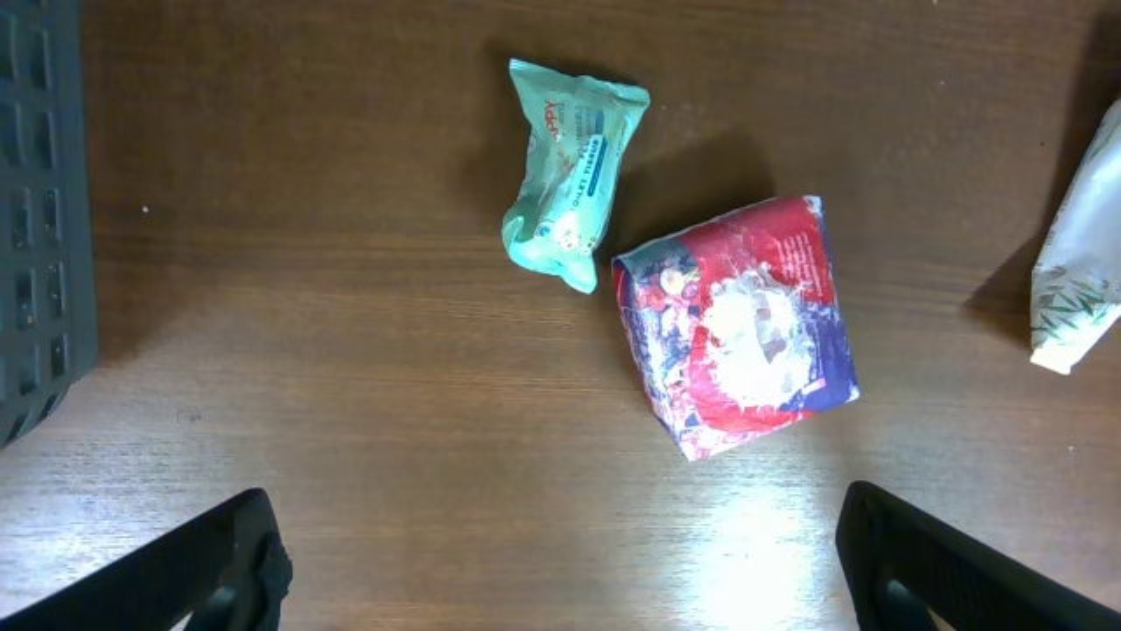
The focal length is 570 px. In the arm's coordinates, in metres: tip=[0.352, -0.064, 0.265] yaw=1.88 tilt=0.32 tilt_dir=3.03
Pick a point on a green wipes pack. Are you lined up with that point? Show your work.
Green wipes pack: at (582, 111)
Where the gripper would land: (502, 300)
Gap right in the picture ≈ 0.044 m
Gap up in the picture ≈ 0.110 m
Picture right, in the arm's axes = (cos(yaw), sin(yaw)) = (cos(1.88), sin(1.88)) = (-0.304, 0.953)
Picture up, in the arm's axes = (-sin(yaw), cos(yaw)) = (-0.953, -0.304)
Move = gap right · picture right + gap up · picture up = 0.044 · (-0.304, 0.953) + 0.110 · (-0.953, -0.304) = (-0.118, 0.008) m
New position = tip + move = (0.352, -0.064) + (-0.118, 0.008) = (0.234, -0.056) m
Length of the move = √((-0.118)² + 0.008²) = 0.118 m
Lined up (within 0.02 m)? 0.118 ≥ 0.02, so no
